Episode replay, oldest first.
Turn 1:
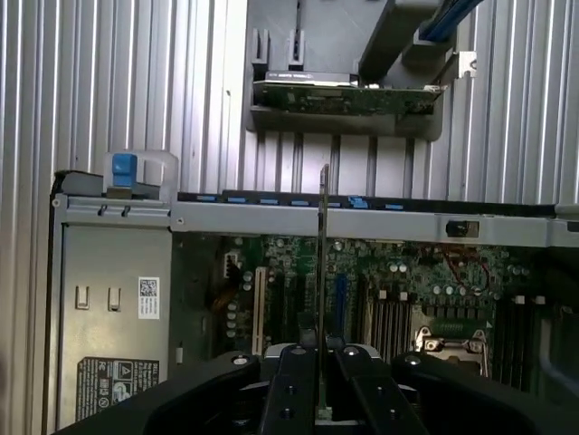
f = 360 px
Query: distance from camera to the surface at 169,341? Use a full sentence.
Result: The surface at 169,341 has a depth from the camera of 9 inches.
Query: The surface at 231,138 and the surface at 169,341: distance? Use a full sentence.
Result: From the surface at 231,138 to the surface at 169,341 it is 9 inches.
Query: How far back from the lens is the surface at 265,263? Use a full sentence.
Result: The surface at 265,263 has a depth from the camera of 14 inches.
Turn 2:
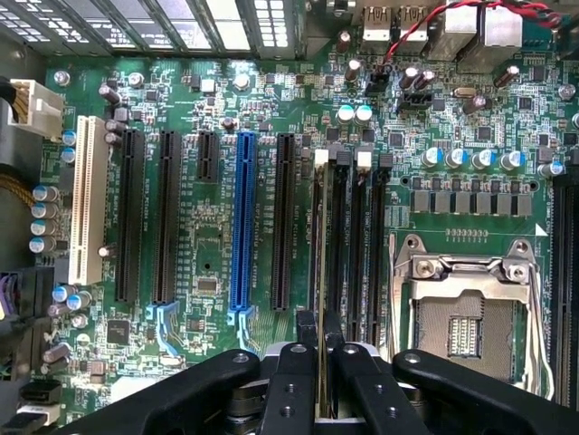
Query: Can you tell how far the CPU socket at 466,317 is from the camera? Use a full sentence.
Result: The depth of the CPU socket at 466,317 is 7 inches.
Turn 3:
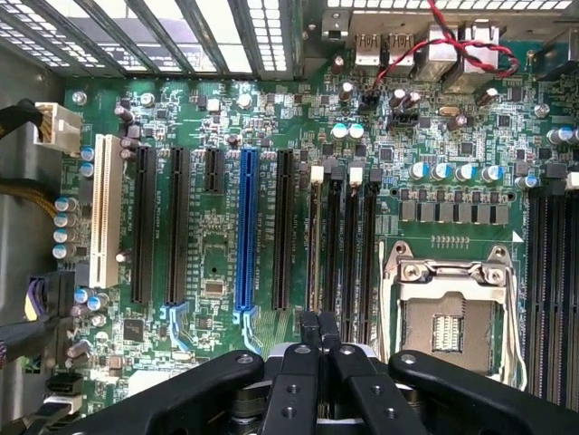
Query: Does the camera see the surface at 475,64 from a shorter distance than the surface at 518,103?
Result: Yes.
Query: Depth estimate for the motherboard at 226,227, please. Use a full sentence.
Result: From where the picture was taken, the motherboard at 226,227 is about 8 inches away.
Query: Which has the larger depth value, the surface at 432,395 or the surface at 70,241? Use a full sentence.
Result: In terms of distance to the camera, between the surface at 432,395 and the surface at 70,241 the larger belongs to the surface at 70,241.
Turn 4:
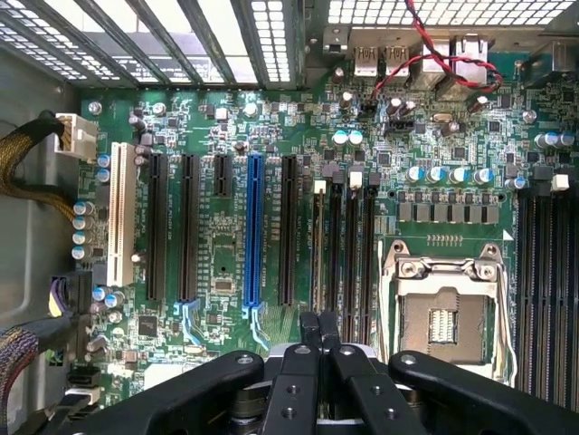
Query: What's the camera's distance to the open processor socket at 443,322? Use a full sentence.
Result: The distance from the camera to the open processor socket at 443,322 is 8 inches.
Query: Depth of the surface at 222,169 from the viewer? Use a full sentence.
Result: The estimated depth of the surface at 222,169 from the camera is 8 inches.
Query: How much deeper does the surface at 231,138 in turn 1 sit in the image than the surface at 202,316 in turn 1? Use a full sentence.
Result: Relative to the surface at 202,316 in turn 1, the surface at 231,138 in turn 1 is further back by 3 inches.
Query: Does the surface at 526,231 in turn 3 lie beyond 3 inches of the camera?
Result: Yes.
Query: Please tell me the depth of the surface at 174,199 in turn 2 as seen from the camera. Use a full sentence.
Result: Judging by eye, the surface at 174,199 in turn 2 is 7 inches from the camera.
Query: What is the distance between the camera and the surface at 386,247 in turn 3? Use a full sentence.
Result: The z-distance from the camera to the surface at 386,247 in turn 3 is 8 inches.
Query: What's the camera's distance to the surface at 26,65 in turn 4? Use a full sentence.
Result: Seen from the camera, the surface at 26,65 in turn 4 lies at a depth of 8 inches.
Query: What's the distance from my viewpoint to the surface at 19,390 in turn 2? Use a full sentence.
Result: The z-distance from the camera to the surface at 19,390 in turn 2 is 7 inches.
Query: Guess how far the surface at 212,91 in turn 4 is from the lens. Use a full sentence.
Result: From where the picture was taken, the surface at 212,91 in turn 4 is about 9 inches away.
